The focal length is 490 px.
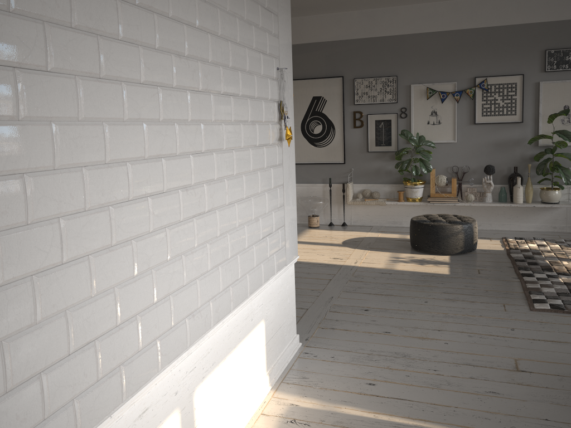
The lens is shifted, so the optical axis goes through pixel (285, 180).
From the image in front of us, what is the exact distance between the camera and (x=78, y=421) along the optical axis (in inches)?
51.1

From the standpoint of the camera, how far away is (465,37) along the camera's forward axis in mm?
6390

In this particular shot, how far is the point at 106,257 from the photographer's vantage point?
140 centimetres

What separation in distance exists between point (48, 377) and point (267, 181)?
1.57 meters

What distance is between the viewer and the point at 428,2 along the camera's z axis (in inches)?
254

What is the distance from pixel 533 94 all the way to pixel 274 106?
15.7 feet

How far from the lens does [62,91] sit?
4.06 ft

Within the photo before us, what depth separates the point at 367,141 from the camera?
6.94m

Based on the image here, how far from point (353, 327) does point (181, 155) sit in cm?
217

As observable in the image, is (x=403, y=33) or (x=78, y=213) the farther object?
(x=403, y=33)

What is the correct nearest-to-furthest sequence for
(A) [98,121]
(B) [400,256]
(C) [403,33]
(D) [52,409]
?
(D) [52,409] < (A) [98,121] < (B) [400,256] < (C) [403,33]

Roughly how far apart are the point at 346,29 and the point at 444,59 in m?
1.39

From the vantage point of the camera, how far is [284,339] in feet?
9.69

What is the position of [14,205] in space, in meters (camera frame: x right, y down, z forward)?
(-0.61, 0.06, 1.10)

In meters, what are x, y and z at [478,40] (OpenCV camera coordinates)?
(2.48, -1.80, 6.35)

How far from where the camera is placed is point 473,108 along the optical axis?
21.2ft

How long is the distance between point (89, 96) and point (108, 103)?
0.08m

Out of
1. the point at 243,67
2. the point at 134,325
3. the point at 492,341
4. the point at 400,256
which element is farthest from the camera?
the point at 400,256

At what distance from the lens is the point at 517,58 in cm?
623

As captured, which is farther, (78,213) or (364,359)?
(364,359)

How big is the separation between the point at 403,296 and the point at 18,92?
11.6 feet

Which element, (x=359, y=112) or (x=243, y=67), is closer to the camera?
(x=243, y=67)

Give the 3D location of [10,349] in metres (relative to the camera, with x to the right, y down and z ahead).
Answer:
(-0.61, 0.38, 1.10)
